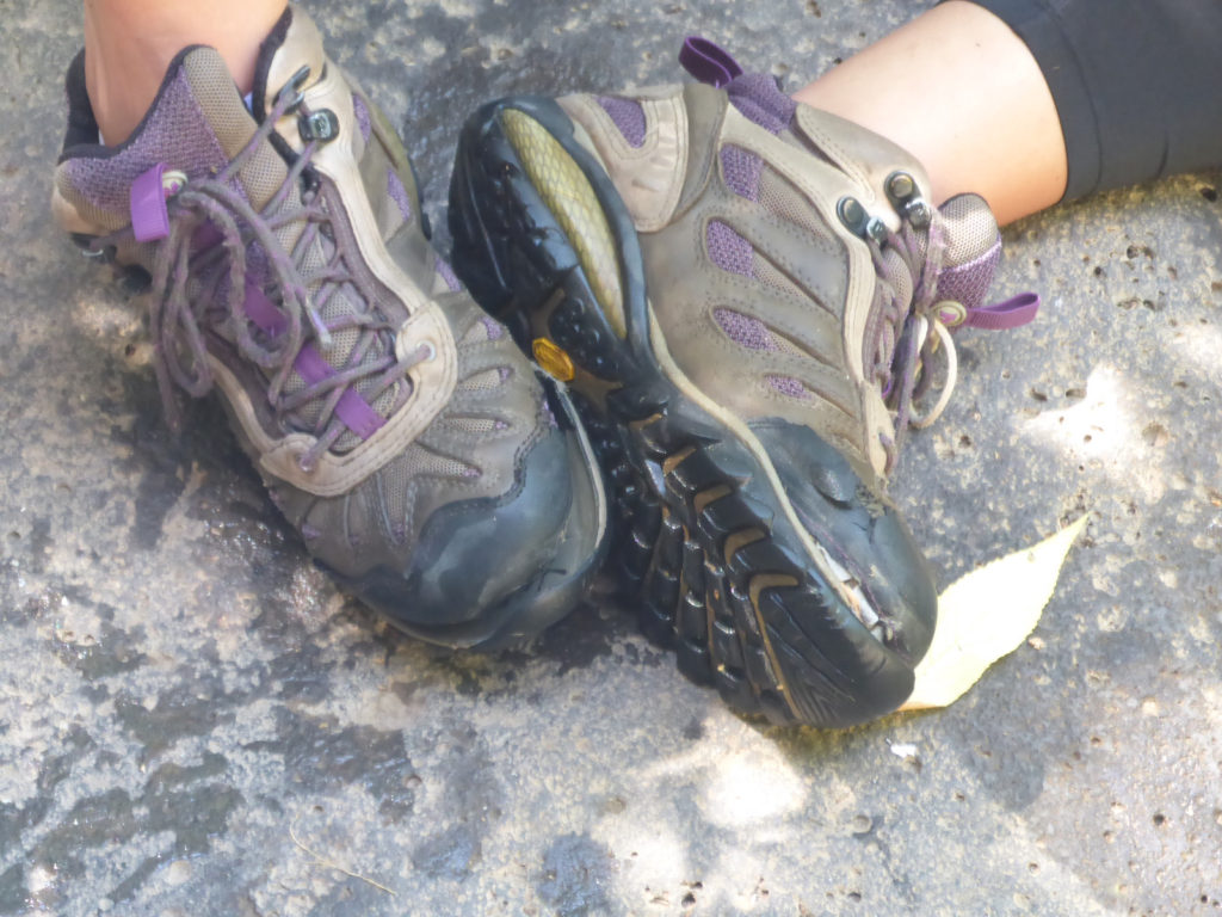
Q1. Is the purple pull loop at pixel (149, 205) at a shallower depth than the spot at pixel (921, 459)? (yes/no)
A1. yes

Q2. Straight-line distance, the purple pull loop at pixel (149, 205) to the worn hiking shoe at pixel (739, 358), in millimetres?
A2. 225 millimetres

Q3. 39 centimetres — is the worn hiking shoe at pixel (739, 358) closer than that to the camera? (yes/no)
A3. no

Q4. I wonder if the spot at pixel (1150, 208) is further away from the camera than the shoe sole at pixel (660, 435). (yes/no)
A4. yes

